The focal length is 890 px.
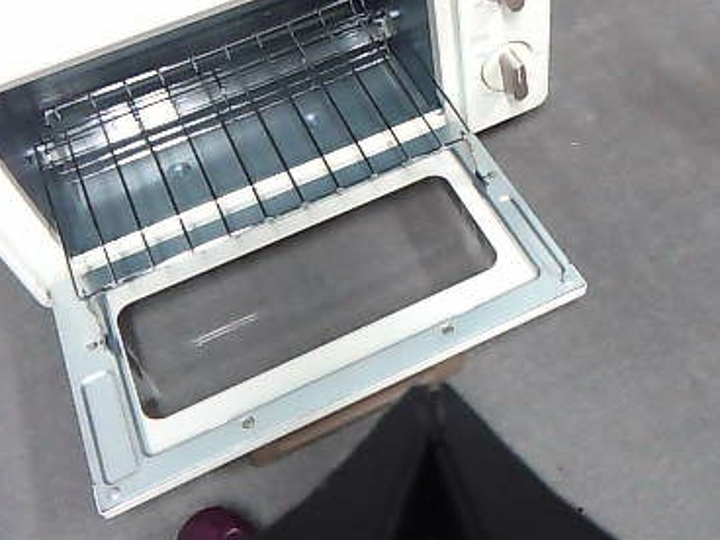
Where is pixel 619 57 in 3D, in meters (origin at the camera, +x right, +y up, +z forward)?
(0.199, 0.163, 0.664)

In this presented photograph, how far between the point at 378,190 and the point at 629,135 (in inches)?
7.49

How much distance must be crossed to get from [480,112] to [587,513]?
0.886ft

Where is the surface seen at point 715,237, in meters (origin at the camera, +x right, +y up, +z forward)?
(0.231, 0.021, 0.563)

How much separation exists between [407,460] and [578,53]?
622mm

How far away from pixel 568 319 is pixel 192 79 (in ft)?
1.061

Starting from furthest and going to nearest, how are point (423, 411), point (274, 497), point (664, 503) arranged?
point (274, 497) > point (664, 503) > point (423, 411)

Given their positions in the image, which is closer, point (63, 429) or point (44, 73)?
point (44, 73)

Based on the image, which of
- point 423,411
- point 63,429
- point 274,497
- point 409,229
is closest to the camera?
point 423,411

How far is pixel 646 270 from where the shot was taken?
0.557 meters

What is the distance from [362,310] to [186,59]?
23.5 centimetres

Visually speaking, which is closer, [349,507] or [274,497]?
[349,507]

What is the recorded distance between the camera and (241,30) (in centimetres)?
66.3

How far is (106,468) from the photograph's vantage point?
0.486m

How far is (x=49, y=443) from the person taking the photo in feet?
1.841

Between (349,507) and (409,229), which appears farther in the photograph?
(409,229)

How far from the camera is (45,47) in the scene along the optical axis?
0.445 meters

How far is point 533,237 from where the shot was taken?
542 millimetres

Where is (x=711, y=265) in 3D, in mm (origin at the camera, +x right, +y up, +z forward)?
(224, 3, 552)

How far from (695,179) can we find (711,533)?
24.2 centimetres

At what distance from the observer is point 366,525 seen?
0.090 meters

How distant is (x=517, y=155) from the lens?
626 mm

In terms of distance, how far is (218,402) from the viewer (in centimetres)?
50.3
